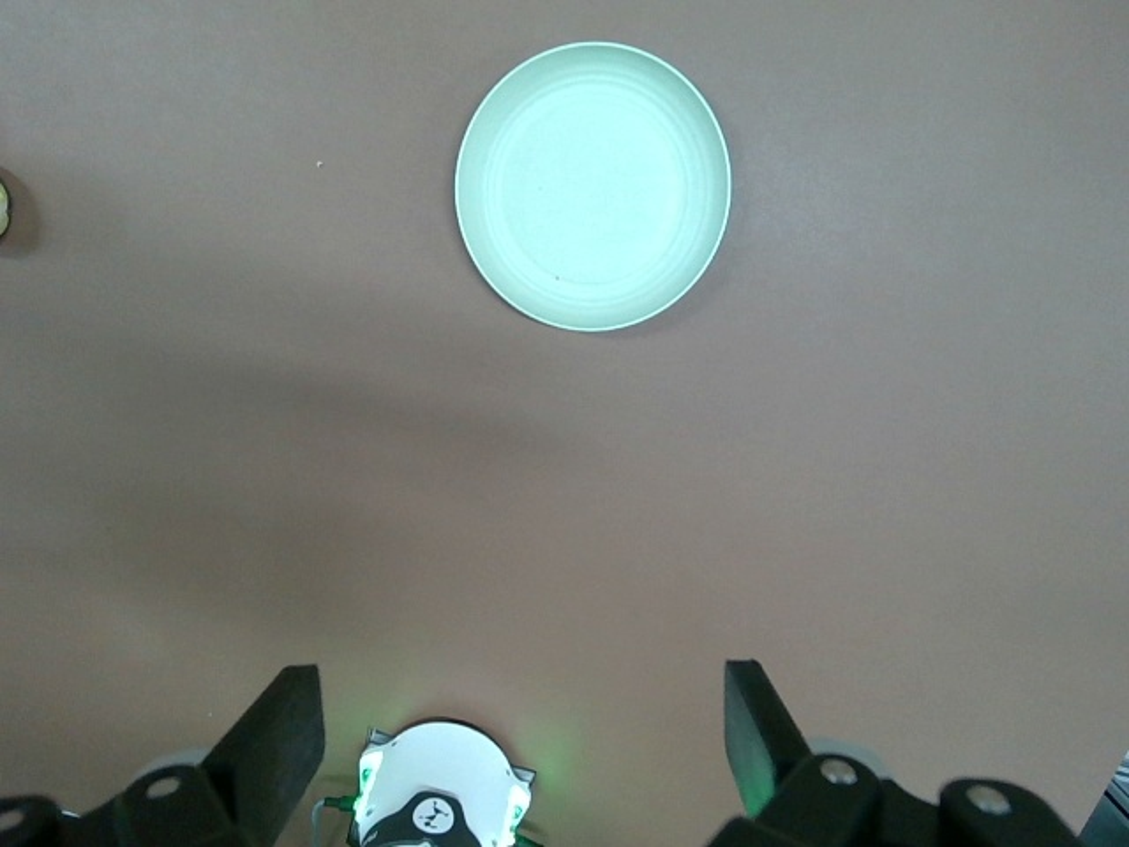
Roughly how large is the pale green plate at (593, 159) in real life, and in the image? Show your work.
Actual span ≈ 22.9 cm
Edge pixels: (592, 43), (592, 330)
Apparent span = 330 - 43 = 287 px
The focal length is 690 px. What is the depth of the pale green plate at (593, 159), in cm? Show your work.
Distance = focal length * actual span / apparent span = 690 * 22.9 / 287 = 55.1 cm
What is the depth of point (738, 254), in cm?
58.5
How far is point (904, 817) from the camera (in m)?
0.100
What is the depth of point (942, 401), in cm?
60.9
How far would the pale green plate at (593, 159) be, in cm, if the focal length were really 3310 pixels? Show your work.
Distance = focal length * actual span / apparent span = 3310 * 22.9 / 287 = 264.1 cm
